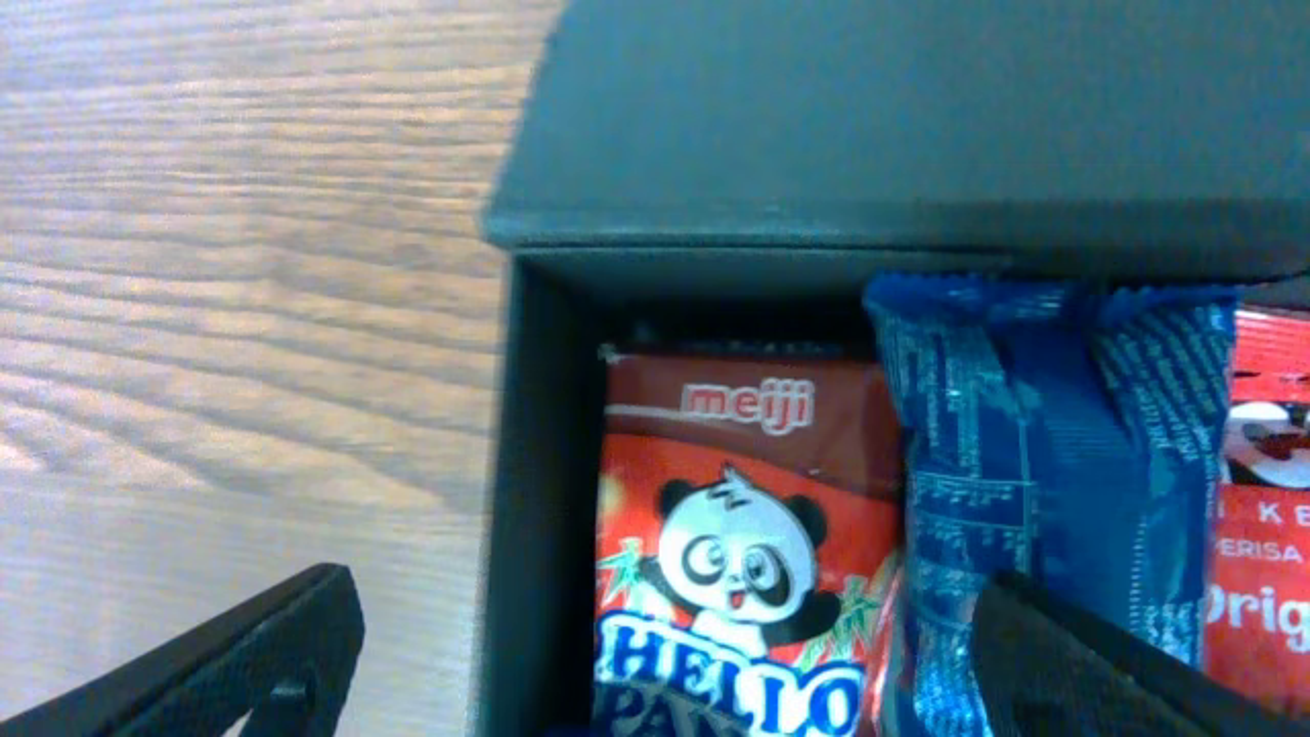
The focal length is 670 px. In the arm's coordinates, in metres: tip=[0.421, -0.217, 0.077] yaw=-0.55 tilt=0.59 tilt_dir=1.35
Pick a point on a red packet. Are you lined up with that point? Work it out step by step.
Red packet: pixel (748, 525)
Spot straight below the gripper: (685, 569)
Offset right in the picture ~ 0.011 m
Offset up in the picture ~ 0.009 m
Picture right, in the arm's axes = (cos(yaw), sin(yaw)) = (cos(-0.55), sin(-0.55)) = (0.853, -0.523)
Picture up, in the arm's axes = (-sin(yaw), cos(yaw)) = (0.523, 0.853)
Move = offset right * picture right + offset up * picture up = 0.011 * (0.853, -0.523) + 0.009 * (0.523, 0.853) = (0.014, 0.002) m
New position = tip + move = (0.421, -0.217) + (0.014, 0.002) = (0.435, -0.215) m
Length of the move = sqrt(0.014**2 + 0.002**2) = 0.014 m
Lined up (within 0.02 m)? 0.014 < 0.02, so yes
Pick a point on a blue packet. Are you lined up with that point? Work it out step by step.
Blue packet: pixel (1057, 377)
Spot straight below the gripper: (685, 569)
Offset right in the picture ~ 0.058 m
Offset up in the picture ~ 0.033 m
Picture right, in the arm's axes = (cos(yaw), sin(yaw)) = (cos(-0.55), sin(-0.55)) = (0.853, -0.523)
Picture up, in the arm's axes = (-sin(yaw), cos(yaw)) = (0.523, 0.853)
Move = offset right * picture right + offset up * picture up = 0.058 * (0.853, -0.523) + 0.033 * (0.523, 0.853) = (0.067, -0.002) m
New position = tip + move = (0.421, -0.217) + (0.067, -0.002) = (0.488, -0.219) m
Length of the move = sqrt(0.067**2 + (-0.002)**2) = 0.067 m
Lined up (within 0.02 m)? 0.067 >= 0.02, so no
